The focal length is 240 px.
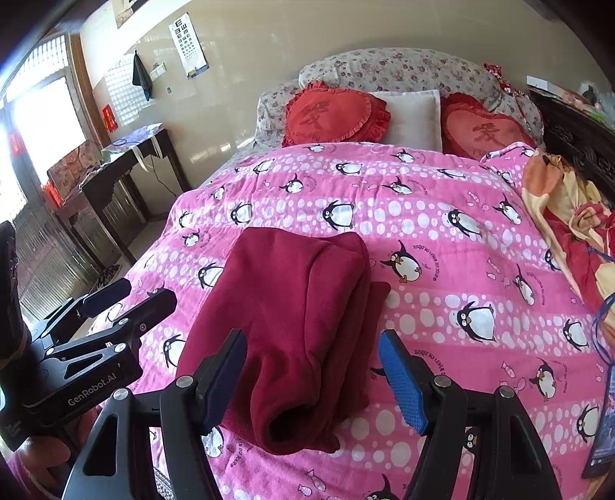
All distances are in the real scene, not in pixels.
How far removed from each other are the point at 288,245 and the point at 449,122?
2.768 ft

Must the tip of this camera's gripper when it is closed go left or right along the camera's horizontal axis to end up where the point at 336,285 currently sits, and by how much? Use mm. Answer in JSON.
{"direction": "right", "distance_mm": 25}

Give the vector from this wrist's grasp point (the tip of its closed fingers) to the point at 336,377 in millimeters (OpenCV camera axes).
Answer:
(20, 46, 47)

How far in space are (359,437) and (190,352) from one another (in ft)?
0.605

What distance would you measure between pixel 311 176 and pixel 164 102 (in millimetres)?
1689

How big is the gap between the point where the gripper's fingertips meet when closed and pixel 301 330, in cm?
7.6

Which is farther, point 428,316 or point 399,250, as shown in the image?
point 399,250

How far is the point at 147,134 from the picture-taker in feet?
3.978

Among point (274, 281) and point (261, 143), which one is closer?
point (274, 281)

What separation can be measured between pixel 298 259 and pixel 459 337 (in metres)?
0.198

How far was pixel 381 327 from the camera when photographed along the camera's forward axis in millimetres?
246

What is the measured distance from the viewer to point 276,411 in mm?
137

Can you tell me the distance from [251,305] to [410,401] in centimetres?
19.7

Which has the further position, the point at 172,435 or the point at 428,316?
the point at 428,316

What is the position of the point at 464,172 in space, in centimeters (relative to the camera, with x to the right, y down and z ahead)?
(27.2, -17.7, 32.5)

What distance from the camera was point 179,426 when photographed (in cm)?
5.1

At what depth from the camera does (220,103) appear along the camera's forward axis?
1.163 meters

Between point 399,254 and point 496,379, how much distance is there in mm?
198

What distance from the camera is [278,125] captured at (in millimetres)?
902

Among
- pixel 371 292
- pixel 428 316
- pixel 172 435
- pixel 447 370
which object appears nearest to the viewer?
pixel 172 435

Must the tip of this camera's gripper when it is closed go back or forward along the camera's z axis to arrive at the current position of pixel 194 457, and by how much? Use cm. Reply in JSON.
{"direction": "back", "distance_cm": 8.7}

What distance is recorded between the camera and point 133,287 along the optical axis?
367 mm

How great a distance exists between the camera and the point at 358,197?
1.163ft

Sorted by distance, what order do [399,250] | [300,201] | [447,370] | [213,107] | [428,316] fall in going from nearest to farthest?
[447,370]
[428,316]
[399,250]
[300,201]
[213,107]

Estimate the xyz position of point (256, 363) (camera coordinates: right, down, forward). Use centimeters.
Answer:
(-4.5, 7.7, 18.9)

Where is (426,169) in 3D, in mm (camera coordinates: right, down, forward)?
(209, -185, 355)

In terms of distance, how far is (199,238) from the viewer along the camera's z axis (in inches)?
16.93
